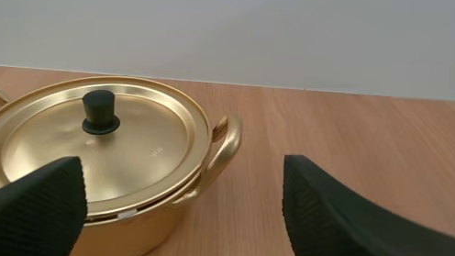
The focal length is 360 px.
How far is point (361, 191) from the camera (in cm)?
33.6
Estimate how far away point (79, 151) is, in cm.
24.1
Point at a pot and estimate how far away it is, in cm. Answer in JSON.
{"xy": [140, 137], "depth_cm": 26.2}
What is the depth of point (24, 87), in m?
0.458
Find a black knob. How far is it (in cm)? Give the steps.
Pixel: (100, 122)
Opposite edges: (101, 90), (101, 134)
Apparent size = 134 − 90 = 44 px
Physical size ≈ 3.2 cm
Distance = focal length × physical size ÷ apparent size = 360 × 3.2 ÷ 44 = 26.2 cm
